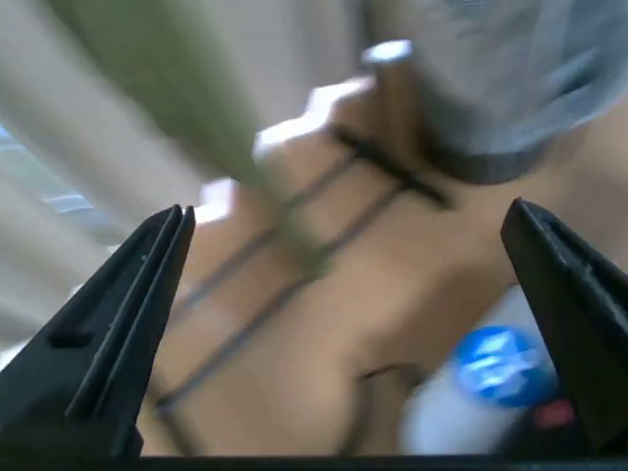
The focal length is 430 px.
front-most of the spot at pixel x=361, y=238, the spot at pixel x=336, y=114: the spot at pixel x=361, y=238
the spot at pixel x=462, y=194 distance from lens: 91.7 cm
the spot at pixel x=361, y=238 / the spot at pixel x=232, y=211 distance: 31.7 cm
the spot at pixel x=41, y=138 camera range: 65.7 cm
